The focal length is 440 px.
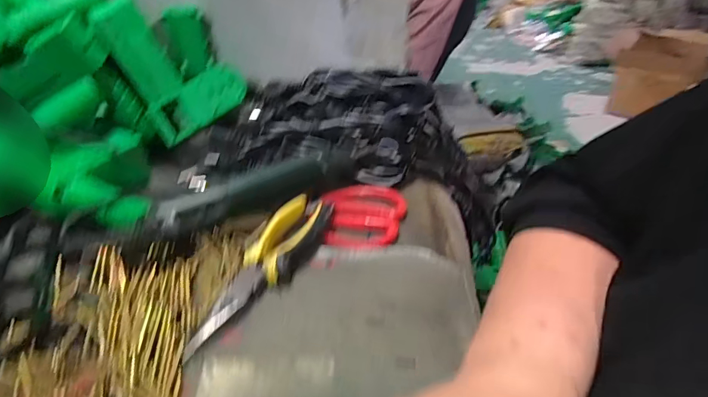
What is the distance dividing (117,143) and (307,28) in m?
0.299

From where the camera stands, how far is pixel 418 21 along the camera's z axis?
133.3 centimetres

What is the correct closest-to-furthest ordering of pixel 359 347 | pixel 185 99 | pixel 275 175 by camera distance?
pixel 359 347 → pixel 275 175 → pixel 185 99

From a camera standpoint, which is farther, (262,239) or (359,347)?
(262,239)

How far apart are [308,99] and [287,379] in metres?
0.395

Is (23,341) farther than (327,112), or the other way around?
(327,112)

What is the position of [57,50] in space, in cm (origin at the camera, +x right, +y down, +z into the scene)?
(-29.9, -14.9, 43.1)

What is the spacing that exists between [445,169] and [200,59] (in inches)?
14.25

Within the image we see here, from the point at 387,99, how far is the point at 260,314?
36.3 centimetres

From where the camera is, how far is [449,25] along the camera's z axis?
1391mm

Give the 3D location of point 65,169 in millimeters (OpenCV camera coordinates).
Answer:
(-292, -29, 429)

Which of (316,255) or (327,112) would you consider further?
(327,112)

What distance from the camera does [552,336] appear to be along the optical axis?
0.211m

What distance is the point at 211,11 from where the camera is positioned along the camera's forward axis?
24.24 inches

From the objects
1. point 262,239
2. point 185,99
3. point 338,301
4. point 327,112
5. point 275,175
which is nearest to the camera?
point 338,301

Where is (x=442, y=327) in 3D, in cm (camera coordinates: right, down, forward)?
(6.4, 9.4, 31.8)

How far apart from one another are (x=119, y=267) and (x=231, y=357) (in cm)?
13.6

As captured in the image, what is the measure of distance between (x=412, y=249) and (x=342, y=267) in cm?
6.4

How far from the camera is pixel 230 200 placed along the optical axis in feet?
1.317

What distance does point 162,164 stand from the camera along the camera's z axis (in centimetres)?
52.2

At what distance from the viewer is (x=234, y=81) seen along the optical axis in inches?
20.55

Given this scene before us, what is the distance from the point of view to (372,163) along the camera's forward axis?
0.507m

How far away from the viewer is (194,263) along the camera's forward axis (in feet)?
1.232
